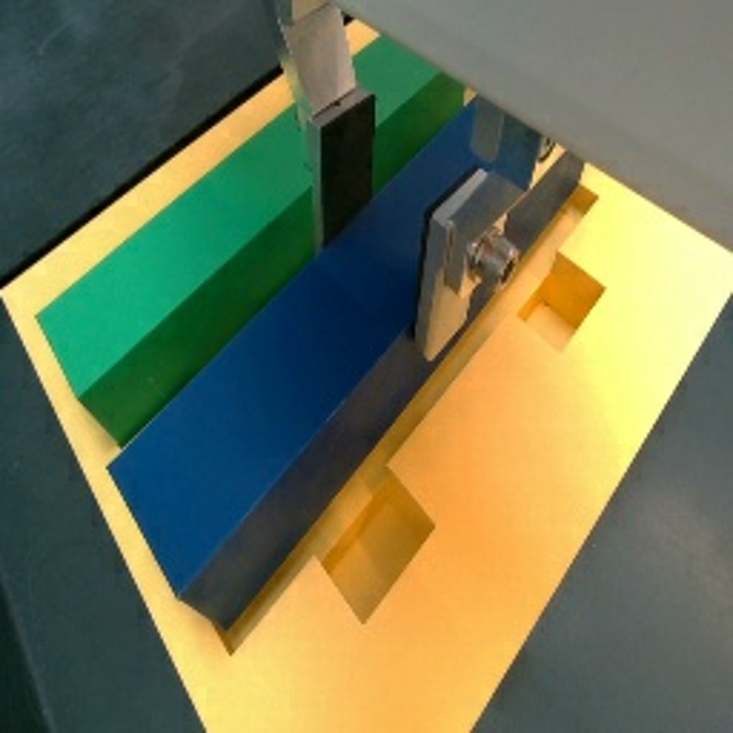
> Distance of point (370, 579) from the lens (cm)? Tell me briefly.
The z-distance from the camera to point (370, 579) is 16.3 cm.
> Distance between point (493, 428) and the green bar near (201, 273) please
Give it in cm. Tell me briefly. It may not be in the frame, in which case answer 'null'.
Measured in 3D, the distance from point (493, 428) to the green bar near (201, 273) is 11.2 cm.
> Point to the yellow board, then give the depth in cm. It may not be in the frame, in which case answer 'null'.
(617, 345), 16.7 cm
